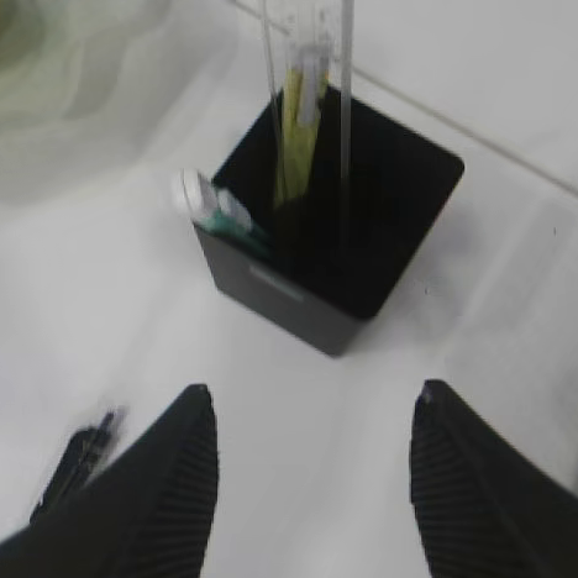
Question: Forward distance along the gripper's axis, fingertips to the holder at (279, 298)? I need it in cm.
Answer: roughly 11.1 cm

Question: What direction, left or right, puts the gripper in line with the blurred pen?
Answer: left

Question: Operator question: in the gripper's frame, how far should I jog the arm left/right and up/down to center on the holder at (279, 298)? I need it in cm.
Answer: left 1.1 cm, down 3.3 cm

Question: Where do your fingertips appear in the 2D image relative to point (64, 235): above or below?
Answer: below

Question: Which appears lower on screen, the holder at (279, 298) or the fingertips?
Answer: the fingertips

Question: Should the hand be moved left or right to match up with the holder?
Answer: left

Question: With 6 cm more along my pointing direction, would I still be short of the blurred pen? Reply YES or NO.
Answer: YES

